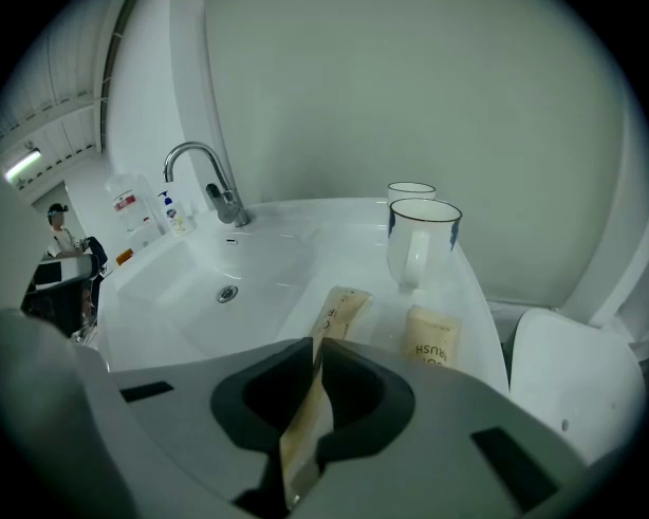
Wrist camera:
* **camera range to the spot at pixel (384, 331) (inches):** 6
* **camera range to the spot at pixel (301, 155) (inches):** 18
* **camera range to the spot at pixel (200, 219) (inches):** 22
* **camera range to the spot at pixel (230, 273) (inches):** 18
